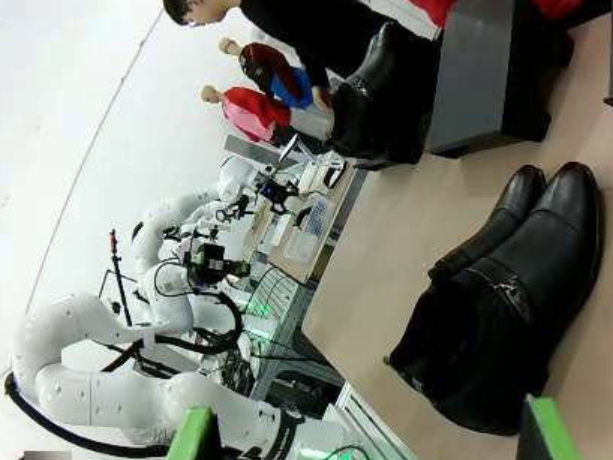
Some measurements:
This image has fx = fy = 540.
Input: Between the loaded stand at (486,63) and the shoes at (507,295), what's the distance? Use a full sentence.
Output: The shoes at (507,295) lies at a distance from the loaded stand at (486,63) of about 14.4 inches.
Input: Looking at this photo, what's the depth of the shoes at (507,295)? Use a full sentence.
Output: Measured from the camera, the shoes at (507,295) is 16.7 inches away.
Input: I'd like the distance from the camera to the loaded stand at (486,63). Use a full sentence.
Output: The depth of the loaded stand at (486,63) is 26.0 inches.
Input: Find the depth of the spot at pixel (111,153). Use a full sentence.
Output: From the lens, the spot at pixel (111,153) is about 175.5 inches away.
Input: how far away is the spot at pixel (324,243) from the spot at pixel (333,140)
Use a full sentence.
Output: A straight line from the spot at pixel (333,140) to the spot at pixel (324,243) would be 40.8 inches long.
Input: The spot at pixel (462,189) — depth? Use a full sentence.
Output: Relative to the camera, the spot at pixel (462,189) sits at a depth of 30.5 inches.
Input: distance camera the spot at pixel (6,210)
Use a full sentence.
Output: The spot at pixel (6,210) appears at a camera distance of 165.9 inches.
